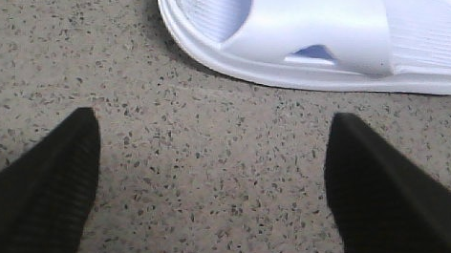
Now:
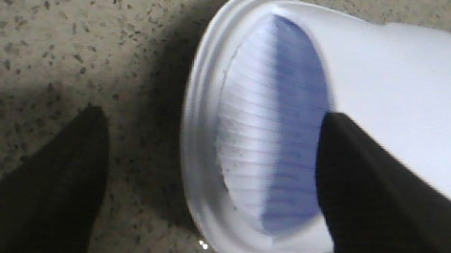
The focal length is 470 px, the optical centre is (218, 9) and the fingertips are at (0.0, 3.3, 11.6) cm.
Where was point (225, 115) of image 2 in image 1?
out of view
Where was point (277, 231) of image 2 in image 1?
[224, 40]
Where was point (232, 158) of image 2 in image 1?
[195, 10]
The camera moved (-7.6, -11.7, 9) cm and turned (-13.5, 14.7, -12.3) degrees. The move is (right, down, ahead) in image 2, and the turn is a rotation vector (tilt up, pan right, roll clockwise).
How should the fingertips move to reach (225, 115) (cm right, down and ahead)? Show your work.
Match in image 1: out of view, so can't triangulate
Depth: about 15.0 cm
Right of the camera = (x - centre x) * depth / focal length = (225 - 218) * 15.0 / 470 = 0.2 cm
Down from the camera = (y - centre y) * depth / focal length = (115 - 9) * 15.0 / 470 = 3.4 cm
From the fingertips = (right, down, depth) - fingertips = (0.2, 3.4, 15.0) - (0.0, 3.3, 11.6) = (0.2, 0.1, 3.4) cm
Between the fingers? no
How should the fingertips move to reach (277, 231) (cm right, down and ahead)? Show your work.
Match in image 1: (224, 40)
Lens distortion: small
Corrected for the turn = (224, 40) rotated by (13.5, -14.7, 12.3) degrees = (106, -85)
Shift in y = -85 - 231 = -316 px
Pixels from centre = -85 - 9 = -94 px
Depth = (focal length * move down - pixels from centre * move ahead) / shift = (470 * (-11.7) - (-94) * 9) / (-316) = (-5499 - (-846)) / (-316) = -4653 / (-316) = 14.7 cm
Right of the camera = (x - centre x) * depth / focal length = (277 - 218) * 14.7 / 470 = 1.8 cm
Down from the camera = (y - centre y) * depth / focal length = (231 - 9) * 14.7 / 470 = 6.9 cm
From the fingertips = (right, down, depth) - fingertips = (1.8, 6.9, 14.7) - (0.0, 3.3, 11.6) = (1.8, 3.6, 3.1) cm
Between the fingers? no
